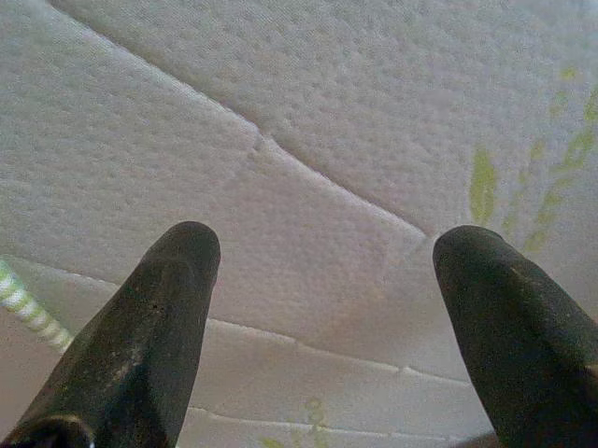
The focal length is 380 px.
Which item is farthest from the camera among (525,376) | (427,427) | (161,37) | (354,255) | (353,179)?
(427,427)

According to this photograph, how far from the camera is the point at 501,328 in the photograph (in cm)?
7.1

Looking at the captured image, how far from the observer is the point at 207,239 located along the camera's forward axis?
0.310 feet

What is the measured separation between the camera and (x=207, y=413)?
0.933 feet

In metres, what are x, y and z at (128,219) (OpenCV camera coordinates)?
(-0.068, -0.002, 0.150)

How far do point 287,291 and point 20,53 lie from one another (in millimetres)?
145

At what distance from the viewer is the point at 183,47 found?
112 mm

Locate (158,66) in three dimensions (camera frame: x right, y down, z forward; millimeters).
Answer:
(-43, -48, 114)

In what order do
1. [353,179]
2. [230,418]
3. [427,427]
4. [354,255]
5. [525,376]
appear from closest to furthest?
[525,376] < [353,179] < [354,255] < [230,418] < [427,427]

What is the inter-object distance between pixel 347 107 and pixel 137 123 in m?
0.071

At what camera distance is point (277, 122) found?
134 mm

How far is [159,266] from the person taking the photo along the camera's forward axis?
7.5cm

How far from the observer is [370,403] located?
33.5 cm

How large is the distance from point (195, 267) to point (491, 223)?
0.169 m

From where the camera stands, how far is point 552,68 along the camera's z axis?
143mm

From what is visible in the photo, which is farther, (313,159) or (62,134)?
(313,159)

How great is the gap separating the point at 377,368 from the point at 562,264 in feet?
0.477

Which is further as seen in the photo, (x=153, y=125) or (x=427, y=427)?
(x=427, y=427)

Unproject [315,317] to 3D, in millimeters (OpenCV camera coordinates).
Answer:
(9, 54, 222)

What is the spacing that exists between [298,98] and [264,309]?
4.72 inches

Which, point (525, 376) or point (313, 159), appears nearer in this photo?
point (525, 376)

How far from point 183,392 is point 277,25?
4.00 inches

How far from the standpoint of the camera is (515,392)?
6.8 cm
